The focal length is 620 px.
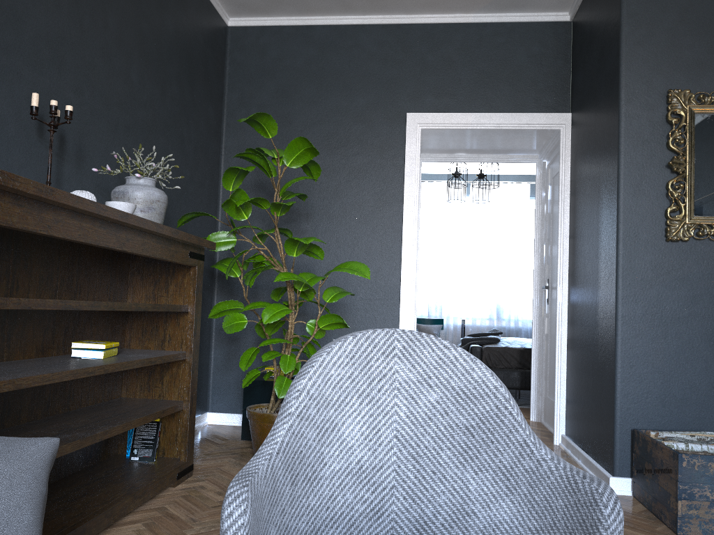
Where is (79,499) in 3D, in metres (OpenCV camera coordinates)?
(-1.05, 0.85, 2.35)

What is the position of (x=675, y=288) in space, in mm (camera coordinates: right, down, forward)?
(1589, 57, 3081)

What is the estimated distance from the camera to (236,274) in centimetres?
363

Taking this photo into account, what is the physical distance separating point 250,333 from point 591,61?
2.88 metres

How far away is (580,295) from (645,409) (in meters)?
0.96

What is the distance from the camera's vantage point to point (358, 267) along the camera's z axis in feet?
10.3

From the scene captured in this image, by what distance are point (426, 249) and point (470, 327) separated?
128cm

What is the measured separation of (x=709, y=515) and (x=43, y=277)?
2.80 metres

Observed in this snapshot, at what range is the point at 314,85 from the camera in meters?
4.54

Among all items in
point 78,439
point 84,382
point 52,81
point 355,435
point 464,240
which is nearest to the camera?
point 355,435

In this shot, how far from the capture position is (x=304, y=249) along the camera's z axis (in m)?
3.39

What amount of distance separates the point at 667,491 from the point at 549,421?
2252 millimetres

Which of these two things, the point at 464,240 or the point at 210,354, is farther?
the point at 464,240

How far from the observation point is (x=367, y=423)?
4.05 feet

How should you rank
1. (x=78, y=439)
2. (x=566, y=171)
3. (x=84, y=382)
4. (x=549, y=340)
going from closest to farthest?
(x=78, y=439) < (x=84, y=382) < (x=566, y=171) < (x=549, y=340)

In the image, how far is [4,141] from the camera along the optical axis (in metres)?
2.26

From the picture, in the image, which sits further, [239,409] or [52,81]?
[239,409]

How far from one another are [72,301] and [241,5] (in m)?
3.12

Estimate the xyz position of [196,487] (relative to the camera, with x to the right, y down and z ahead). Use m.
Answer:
(-0.74, 0.98, 2.86)

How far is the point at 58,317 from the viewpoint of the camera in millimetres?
2551

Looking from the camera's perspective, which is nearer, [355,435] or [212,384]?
[355,435]

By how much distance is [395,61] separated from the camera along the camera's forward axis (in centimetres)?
448

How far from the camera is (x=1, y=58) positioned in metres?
2.23
